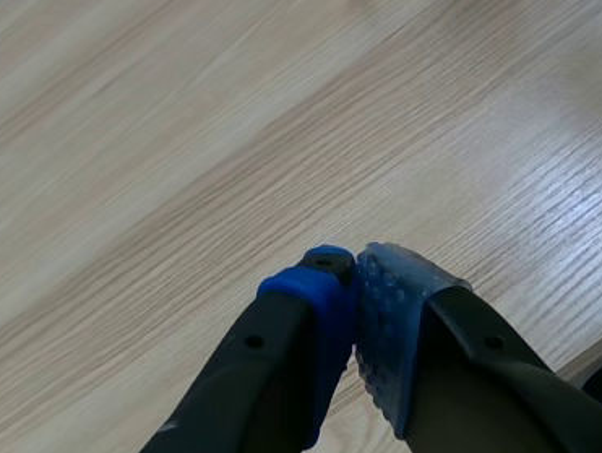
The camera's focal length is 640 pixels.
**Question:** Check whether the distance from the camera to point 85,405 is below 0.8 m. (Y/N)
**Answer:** Y.

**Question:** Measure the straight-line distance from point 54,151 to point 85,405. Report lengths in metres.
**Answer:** Around 0.199 m.

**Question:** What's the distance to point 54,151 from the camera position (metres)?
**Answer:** Around 0.437 m.

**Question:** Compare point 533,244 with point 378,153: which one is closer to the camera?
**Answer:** Point 533,244.

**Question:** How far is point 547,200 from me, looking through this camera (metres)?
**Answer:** Around 0.263 m.

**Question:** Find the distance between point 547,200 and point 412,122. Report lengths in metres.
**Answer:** Around 0.082 m.

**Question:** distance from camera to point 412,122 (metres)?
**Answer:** Around 0.316 m.

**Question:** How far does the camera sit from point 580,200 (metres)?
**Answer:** Around 0.257 m.

